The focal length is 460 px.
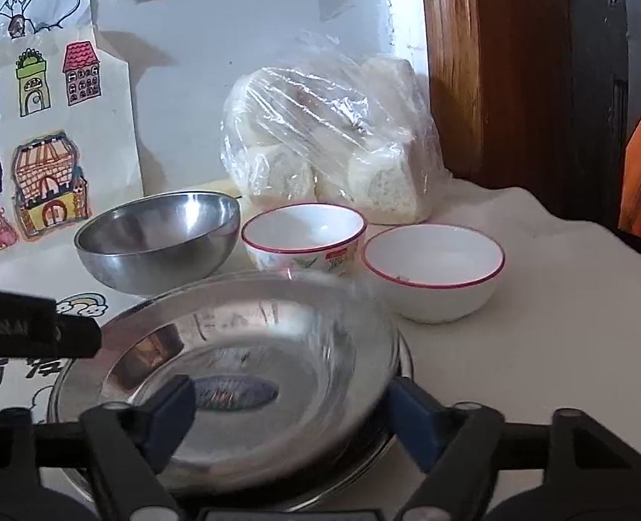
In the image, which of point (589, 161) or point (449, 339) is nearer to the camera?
point (449, 339)

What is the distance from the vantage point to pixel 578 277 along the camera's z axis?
29.8 centimetres

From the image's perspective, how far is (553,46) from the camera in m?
0.521

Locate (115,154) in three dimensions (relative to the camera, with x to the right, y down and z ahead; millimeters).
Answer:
(-209, -110, 436)

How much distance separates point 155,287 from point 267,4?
13.95 inches

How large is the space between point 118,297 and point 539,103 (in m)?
0.543

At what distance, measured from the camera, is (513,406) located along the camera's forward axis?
202mm

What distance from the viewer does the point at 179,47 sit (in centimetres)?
43.4

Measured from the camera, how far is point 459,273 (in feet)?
0.943

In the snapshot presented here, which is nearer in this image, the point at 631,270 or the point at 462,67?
the point at 631,270

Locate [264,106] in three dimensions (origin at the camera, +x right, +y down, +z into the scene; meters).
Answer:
(-0.049, -0.138, 0.396)

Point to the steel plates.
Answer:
[260, 389]

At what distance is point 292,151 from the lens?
41.6 centimetres

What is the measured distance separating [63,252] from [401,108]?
348 mm

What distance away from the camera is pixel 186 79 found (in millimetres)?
450

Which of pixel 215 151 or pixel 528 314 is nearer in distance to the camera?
pixel 528 314

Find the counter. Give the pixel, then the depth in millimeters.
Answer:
(566, 357), 228 millimeters

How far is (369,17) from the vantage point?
0.531 metres

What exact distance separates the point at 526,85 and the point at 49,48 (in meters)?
0.543
